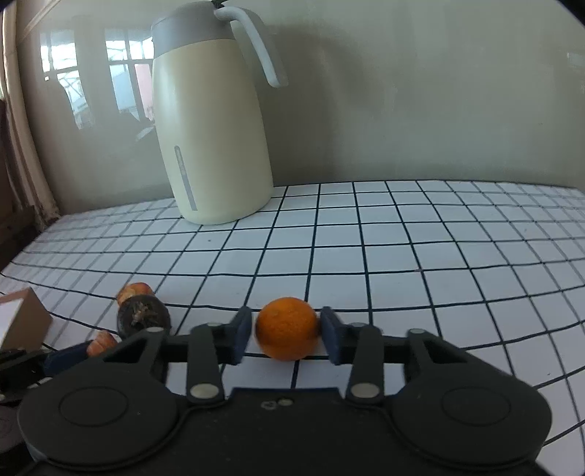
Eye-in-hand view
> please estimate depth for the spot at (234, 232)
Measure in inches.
I'd estimate 11.8 in.
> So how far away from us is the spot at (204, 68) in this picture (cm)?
The camera is 22.8 cm from the spot at (204, 68).
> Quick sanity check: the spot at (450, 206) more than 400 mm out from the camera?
no
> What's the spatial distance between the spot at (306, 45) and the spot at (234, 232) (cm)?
Roughly 27.5 cm.
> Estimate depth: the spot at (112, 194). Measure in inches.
Close to 19.2 in.
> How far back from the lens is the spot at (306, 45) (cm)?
Roughly 30.0 cm from the viewpoint.
